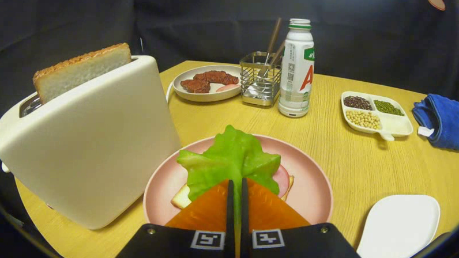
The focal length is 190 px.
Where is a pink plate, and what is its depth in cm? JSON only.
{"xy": [312, 180], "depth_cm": 19.9}
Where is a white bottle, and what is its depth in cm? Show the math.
Location: (297, 71)
Endpoints: (281, 66), (313, 69)
Size in pixels = √((313 - 281)² + (69 - 66)²) = 32 px
Physical size ≈ 5.6 cm
Depth = focal length × physical size / size in pixels = 190 × 5.6 / 32 = 33.2 cm
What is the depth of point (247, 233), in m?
0.071
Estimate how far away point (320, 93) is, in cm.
44.7
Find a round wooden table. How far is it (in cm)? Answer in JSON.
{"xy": [360, 163], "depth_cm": 23.7}
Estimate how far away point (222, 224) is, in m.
0.080
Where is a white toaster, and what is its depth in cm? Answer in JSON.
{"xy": [95, 145], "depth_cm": 13.5}
